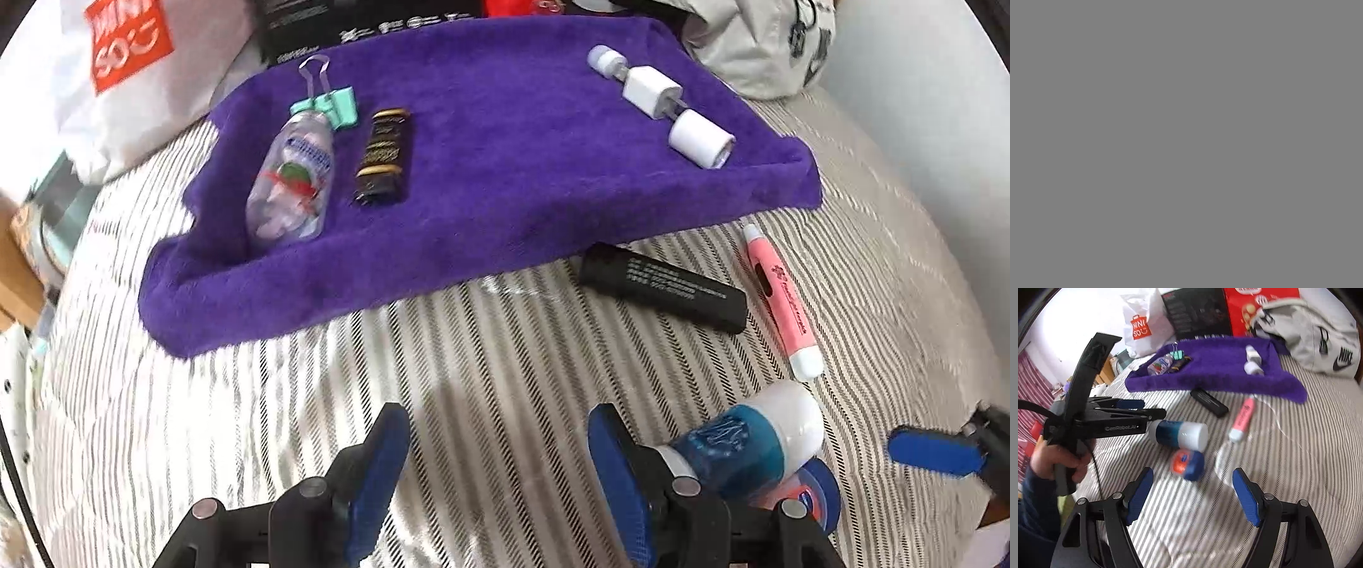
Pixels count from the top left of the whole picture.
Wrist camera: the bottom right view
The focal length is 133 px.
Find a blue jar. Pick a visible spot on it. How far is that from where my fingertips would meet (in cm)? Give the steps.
Where the fingertips would meet: pixel (1194, 471), depth: about 12.9 cm
Blue jar: pixel (1188, 465), depth: about 13.8 cm
Ahead = object depth - fingertip depth = 13.8 - 12.9 = 0.9 cm
Right of the fingertips: about -0.6 cm
Down from the fingertips: about -0.3 cm
Distance = sqrt(ahead^2 + right^2 + down^2) = sqrt(0.9^2 + (-0.6)^2 + (-0.3)^2) = 1.1 cm
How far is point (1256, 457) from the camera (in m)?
0.146
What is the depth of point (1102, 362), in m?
0.090
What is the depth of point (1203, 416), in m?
0.203
